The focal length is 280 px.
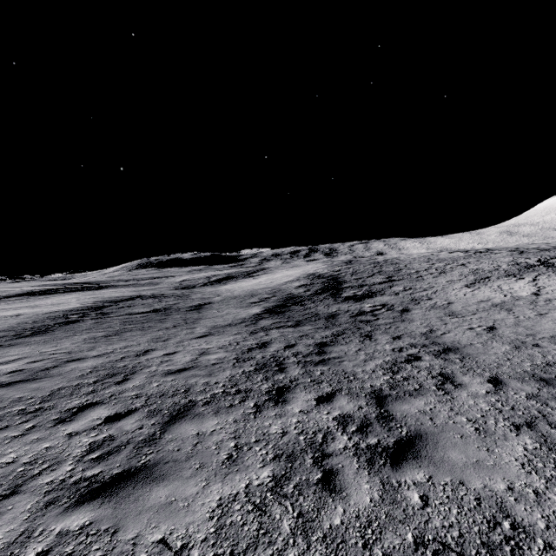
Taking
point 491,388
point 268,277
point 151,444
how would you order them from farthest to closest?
1. point 268,277
2. point 491,388
3. point 151,444

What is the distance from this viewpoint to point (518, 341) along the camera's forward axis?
938cm

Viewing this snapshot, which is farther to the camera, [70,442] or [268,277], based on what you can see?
[268,277]

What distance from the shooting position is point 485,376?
6.82 m

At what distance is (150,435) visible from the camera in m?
4.72

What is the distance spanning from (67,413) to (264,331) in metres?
7.86

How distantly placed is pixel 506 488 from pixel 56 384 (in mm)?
9184

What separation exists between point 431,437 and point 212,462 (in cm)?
347

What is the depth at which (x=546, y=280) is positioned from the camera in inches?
786

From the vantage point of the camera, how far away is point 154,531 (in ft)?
9.77

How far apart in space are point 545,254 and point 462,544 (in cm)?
4038

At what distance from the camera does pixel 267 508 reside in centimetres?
323

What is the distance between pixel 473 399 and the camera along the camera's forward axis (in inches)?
225

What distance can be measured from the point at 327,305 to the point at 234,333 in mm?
7373

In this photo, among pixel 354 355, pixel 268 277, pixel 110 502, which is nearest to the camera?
pixel 110 502

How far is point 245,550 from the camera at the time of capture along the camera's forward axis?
276cm

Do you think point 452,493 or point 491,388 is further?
point 491,388

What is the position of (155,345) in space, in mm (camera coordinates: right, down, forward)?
(-4658, 2569, 10609)

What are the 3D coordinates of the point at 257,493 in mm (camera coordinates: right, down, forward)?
(-254, 2675, 3459)

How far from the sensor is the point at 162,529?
2994 mm

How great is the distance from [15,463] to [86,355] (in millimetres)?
5884

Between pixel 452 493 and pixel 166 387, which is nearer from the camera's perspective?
pixel 452 493

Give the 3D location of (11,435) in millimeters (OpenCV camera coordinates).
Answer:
(-4666, 2763, 4871)
